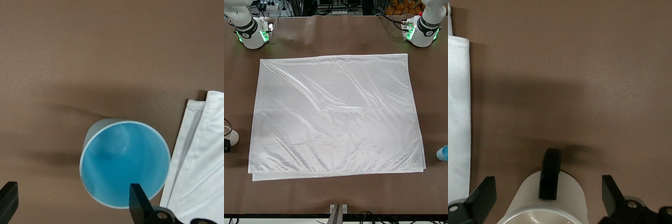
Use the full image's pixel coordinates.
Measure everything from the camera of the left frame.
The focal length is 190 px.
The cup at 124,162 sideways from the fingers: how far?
Right: 5.5 centimeters
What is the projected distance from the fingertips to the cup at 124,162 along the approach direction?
6.1 centimeters
